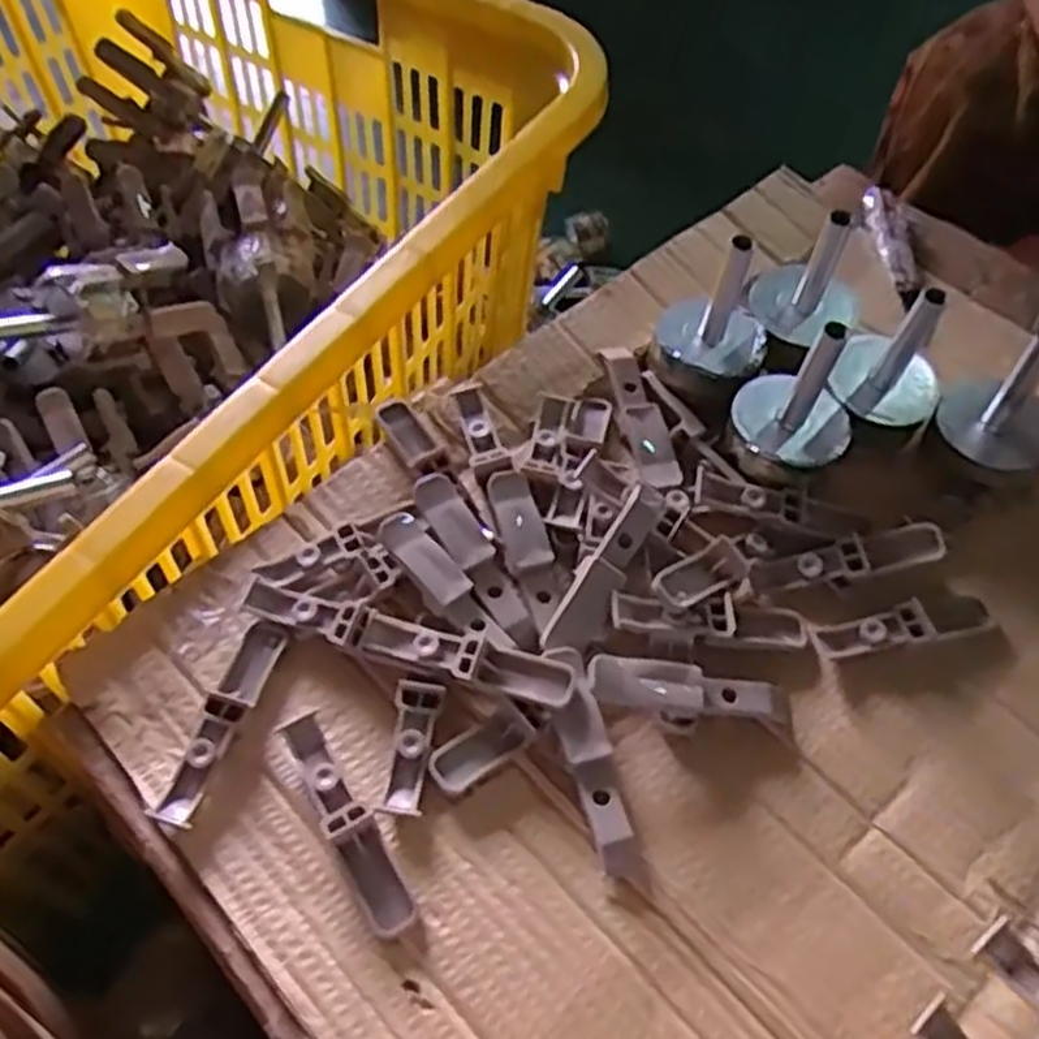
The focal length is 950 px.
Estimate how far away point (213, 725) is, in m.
0.413
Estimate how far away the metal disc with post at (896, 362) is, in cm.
49.4
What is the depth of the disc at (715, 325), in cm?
50.7
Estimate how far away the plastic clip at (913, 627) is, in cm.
47.0
